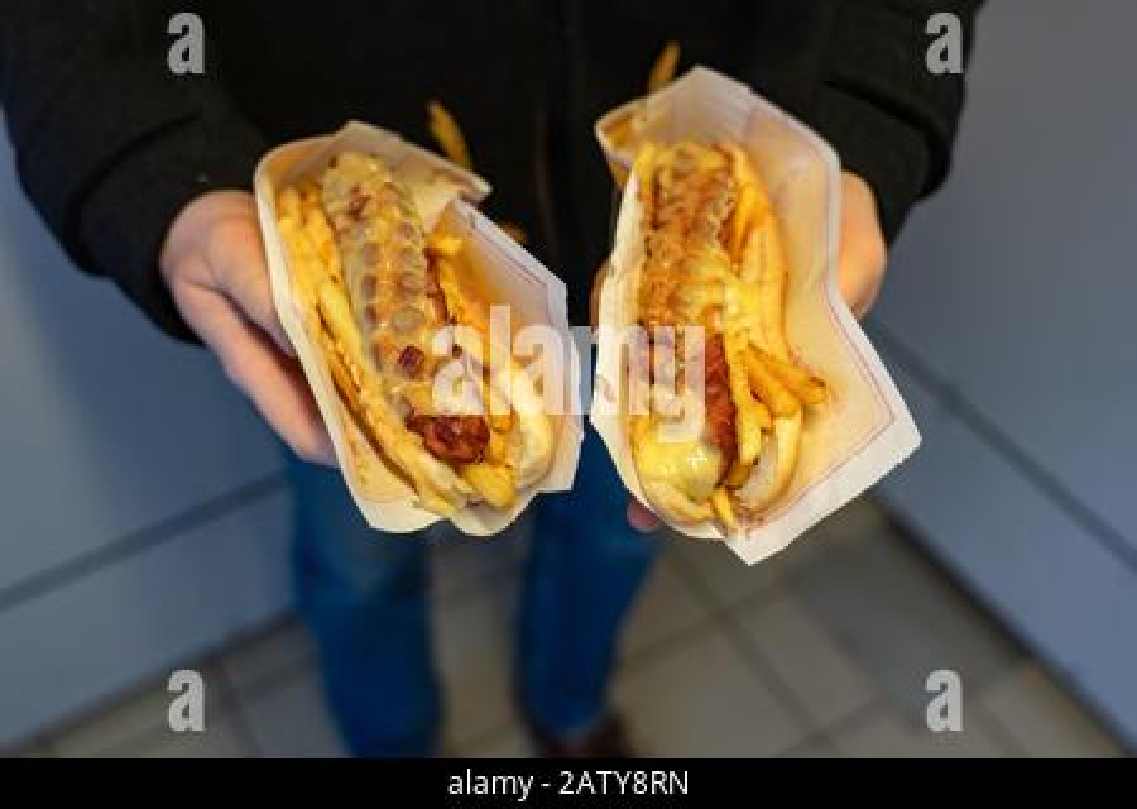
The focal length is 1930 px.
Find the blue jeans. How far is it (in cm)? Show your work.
Position in the image: (397, 625)
Endpoints: (312, 628), (637, 587)
Size in the image = sqrt((637 - 312)^2 + (628 - 587)^2) = 328 px
Real size: about 36.7 cm
Depth = focal length * real size / size in the image = 1930 * 36.7 / 328 = 215.9 cm
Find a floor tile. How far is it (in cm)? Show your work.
Position in the image: (900, 615)
Endpoints: (814, 562), (994, 676)
Size in the image = sqrt((994 - 814)^2 + (676 - 562)^2) = 213 px
Real size: about 28.4 cm
Depth = focal length * real size / size in the image = 1930 * 28.4 / 213 = 257.3 cm
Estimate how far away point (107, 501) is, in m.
2.209
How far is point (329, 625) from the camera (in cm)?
210.4
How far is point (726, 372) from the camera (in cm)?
161.7
